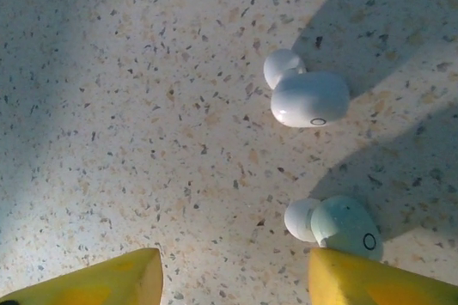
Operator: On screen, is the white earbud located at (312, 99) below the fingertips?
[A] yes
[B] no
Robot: B
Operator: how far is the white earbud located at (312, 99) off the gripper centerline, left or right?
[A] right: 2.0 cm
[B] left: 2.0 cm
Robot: A
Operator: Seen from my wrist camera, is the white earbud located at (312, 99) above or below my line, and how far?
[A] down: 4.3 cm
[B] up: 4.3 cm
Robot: B
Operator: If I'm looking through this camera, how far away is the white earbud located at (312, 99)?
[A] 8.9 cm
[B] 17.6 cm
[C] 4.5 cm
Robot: A
